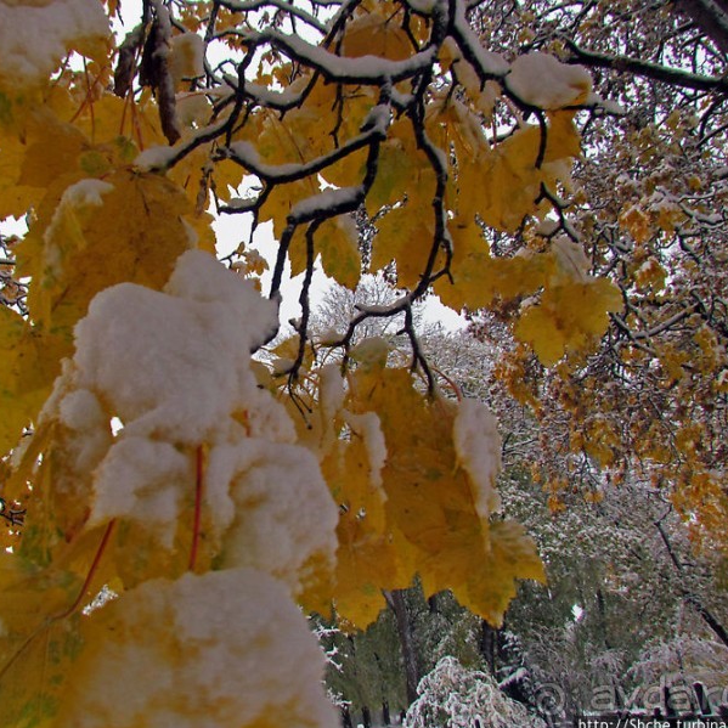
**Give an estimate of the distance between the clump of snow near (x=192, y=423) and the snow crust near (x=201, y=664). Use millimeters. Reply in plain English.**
The segment joining the clump of snow near (x=192, y=423) and the snow crust near (x=201, y=664) has a length of 108 millimetres.

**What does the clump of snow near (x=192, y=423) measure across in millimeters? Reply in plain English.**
The real width of the clump of snow near (x=192, y=423) is roughly 128 millimetres.

